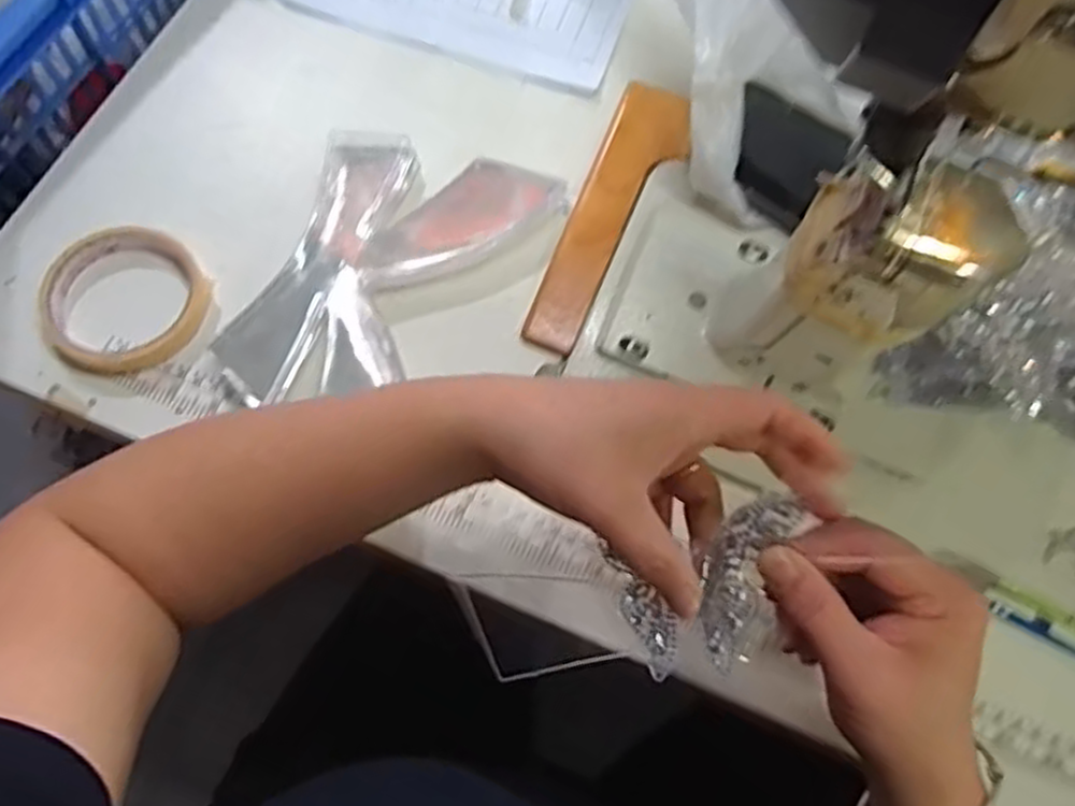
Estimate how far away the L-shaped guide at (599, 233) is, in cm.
51.4
